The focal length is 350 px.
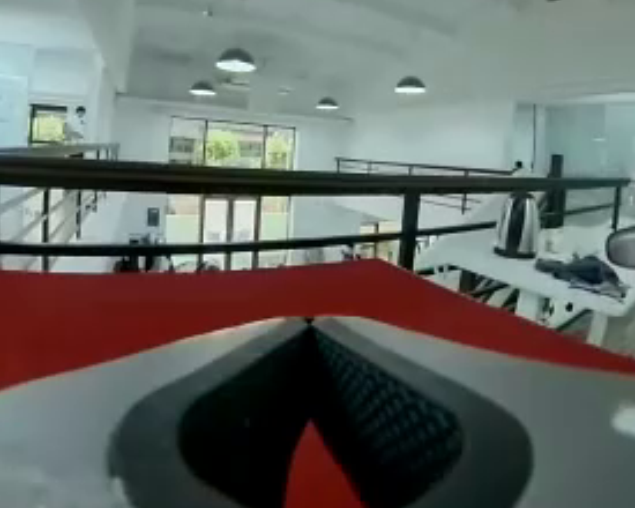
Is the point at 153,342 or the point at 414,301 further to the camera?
the point at 414,301

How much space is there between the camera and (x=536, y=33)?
4380 mm

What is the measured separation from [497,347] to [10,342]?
0.824 m

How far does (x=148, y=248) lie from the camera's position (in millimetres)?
961

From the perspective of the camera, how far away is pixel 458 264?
1122 mm

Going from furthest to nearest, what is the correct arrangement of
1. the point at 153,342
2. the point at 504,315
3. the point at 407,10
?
the point at 407,10 → the point at 504,315 → the point at 153,342

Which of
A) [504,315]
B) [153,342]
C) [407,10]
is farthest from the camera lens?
[407,10]

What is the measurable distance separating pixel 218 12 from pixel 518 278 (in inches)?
237.68

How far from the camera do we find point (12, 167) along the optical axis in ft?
2.280

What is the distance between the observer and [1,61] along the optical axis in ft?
11.326

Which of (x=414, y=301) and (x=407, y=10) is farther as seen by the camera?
(x=407, y=10)

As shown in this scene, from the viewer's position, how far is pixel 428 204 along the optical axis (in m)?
7.007

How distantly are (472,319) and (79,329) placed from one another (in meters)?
0.759

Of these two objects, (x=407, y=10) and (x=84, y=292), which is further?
(x=407, y=10)

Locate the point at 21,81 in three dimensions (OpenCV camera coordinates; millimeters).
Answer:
(-4406, -2213, 3723)

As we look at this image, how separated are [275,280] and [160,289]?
285mm

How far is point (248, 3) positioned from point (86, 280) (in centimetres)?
562.7

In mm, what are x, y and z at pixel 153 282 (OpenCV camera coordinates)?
(-380, 82, 798)

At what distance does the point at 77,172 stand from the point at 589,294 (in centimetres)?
134.8

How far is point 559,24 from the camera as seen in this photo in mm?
4020

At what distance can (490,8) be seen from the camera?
4.473 metres

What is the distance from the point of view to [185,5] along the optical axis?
4469 mm

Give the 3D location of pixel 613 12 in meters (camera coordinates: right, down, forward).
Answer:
(4.372, -3.046, 3.334)
